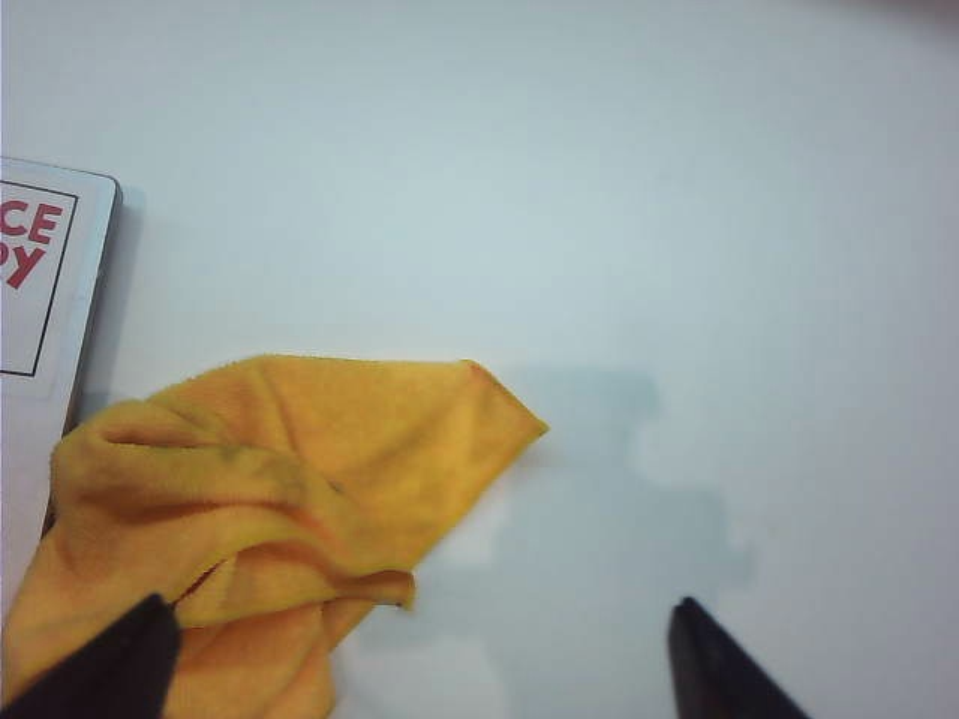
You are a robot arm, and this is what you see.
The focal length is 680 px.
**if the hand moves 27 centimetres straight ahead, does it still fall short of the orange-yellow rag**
No.

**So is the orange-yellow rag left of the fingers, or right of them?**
Left.

